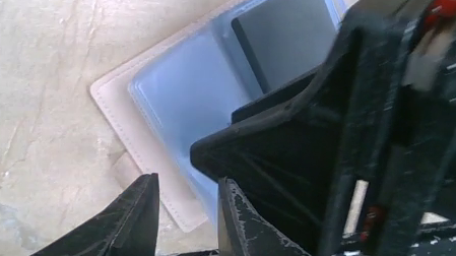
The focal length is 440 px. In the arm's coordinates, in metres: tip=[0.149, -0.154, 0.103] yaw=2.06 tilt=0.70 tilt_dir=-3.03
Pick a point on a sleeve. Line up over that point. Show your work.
Sleeve: pixel (286, 29)
Where the gripper would land: (141, 124)
Error right in the image ≈ 0.083 m
Error up in the image ≈ 0.051 m
Image right, in the arm's axes = (cos(yaw), sin(yaw)) = (cos(2.06), sin(2.06)) = (-0.470, 0.883)
Image up, in the arm's axes = (-sin(yaw), cos(yaw)) = (-0.883, -0.470)
Move = error right * image right + error up * image up = 0.083 * (-0.470, 0.883) + 0.051 * (-0.883, -0.470) = (-0.084, 0.049) m
Target = tip + move = (0.149, -0.154) + (-0.084, 0.049) = (0.065, -0.105) m
Distance to move = sqrt((-0.084)^2 + 0.049^2) = 0.097 m
Lined up before moving (within 0.02 m)? 0.097 >= 0.02, so no
